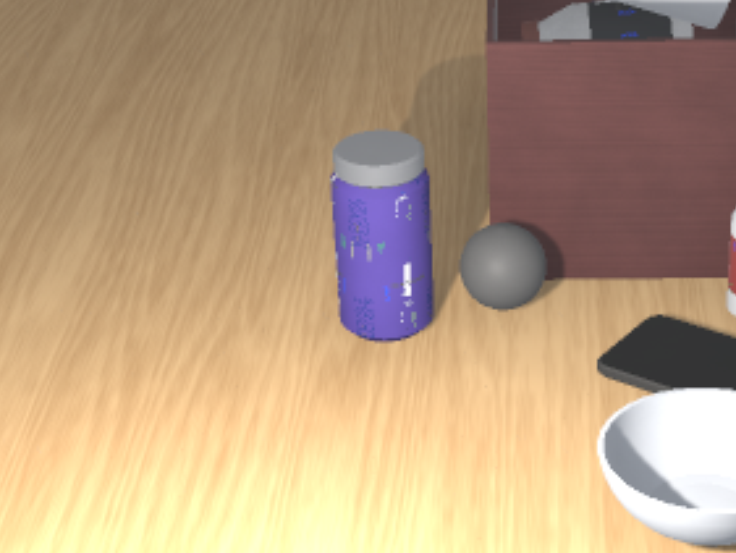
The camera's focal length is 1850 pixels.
distance from the spot at x=666, y=79 to the phone at pixel x=734, y=365 is roughly 189 mm
Along the camera's viewing axis, the phone at pixel x=734, y=365 is 1122 mm out.
Seen from the camera, the spot at x=677, y=441 lies at a depth of 1035 mm.
The camera sees the spot at x=611, y=378 at a depth of 1129 mm.
The spot at x=656, y=522 and the spot at x=535, y=103 are 335 mm apart.
As far as I can tell, the spot at x=695, y=137 is 1188 mm from the camera.
From the spot at x=724, y=370 to the spot at x=611, y=378 it is 69 mm.
The spot at x=666, y=79 sits deeper in the scene than the spot at x=656, y=522, by 217 mm.
